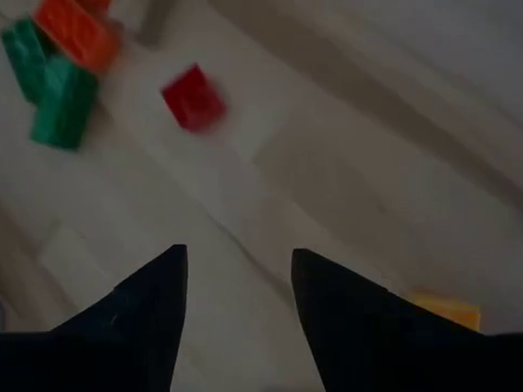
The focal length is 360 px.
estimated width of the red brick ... 3.5cm
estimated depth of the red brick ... 23.5cm
